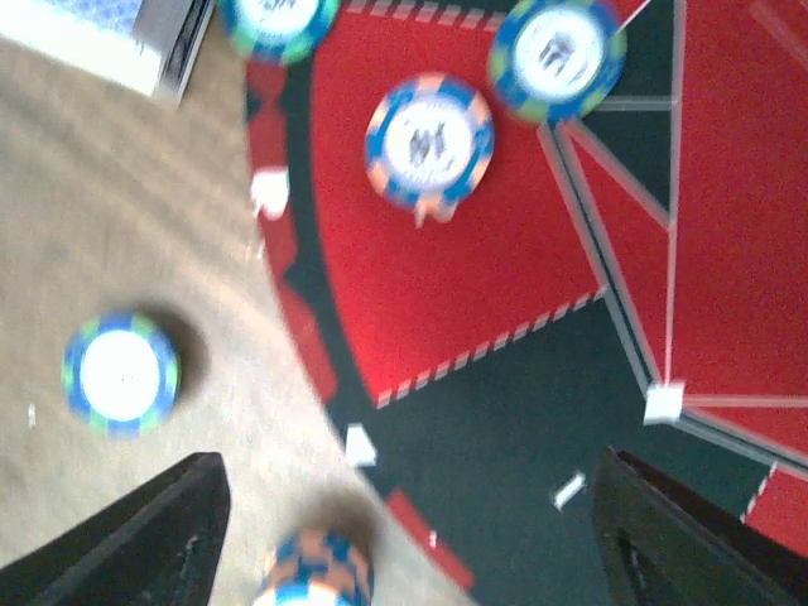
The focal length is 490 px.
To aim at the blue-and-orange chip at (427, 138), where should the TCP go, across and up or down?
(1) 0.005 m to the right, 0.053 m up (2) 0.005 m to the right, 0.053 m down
1

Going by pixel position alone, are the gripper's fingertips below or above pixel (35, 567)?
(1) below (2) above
2

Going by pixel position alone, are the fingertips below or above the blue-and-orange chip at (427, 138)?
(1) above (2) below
2

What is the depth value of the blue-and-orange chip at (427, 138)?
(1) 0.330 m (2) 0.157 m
2

